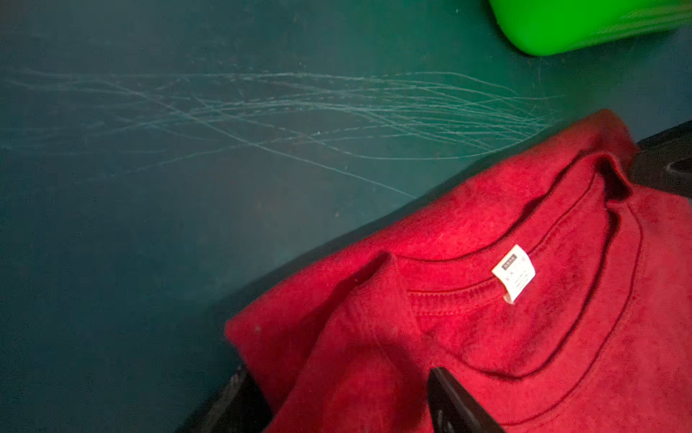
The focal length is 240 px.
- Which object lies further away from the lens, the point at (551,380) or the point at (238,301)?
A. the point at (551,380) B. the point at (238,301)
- A.
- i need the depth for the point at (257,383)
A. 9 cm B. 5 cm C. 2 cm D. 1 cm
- A.
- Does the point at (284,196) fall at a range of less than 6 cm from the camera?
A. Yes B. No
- B.
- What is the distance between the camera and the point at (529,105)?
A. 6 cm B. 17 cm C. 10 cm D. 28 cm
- B.
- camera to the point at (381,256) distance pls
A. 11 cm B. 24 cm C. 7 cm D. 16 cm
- A.
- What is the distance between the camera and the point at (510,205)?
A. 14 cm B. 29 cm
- A.
